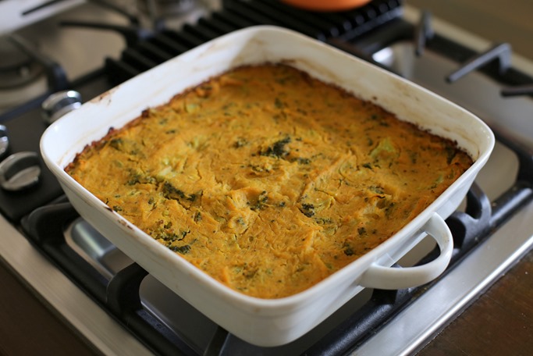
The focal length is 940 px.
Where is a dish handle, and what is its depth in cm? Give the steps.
Pixel: (415, 272)
Endpoints: (368, 287), (452, 236)
Size in the image = sqrt((452 - 368)^2 + (287 - 236)^2) = 98 px
Physical size ≈ 6.1 cm
Depth = focal length * physical size / size in the image = 940 * 6.1 / 98 = 58.5 cm
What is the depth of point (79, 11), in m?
1.022
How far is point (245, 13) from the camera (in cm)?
91.0
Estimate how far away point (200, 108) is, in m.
0.764
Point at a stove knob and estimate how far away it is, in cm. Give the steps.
Pixel: (60, 105)
Endpoints: (43, 115), (79, 94)
Size in the image = sqrt((79 - 43)^2 + (115 - 94)^2) = 42 px
Physical size ≈ 3.5 cm
Depth = focal length * physical size / size in the image = 940 * 3.5 / 42 = 78.3 cm
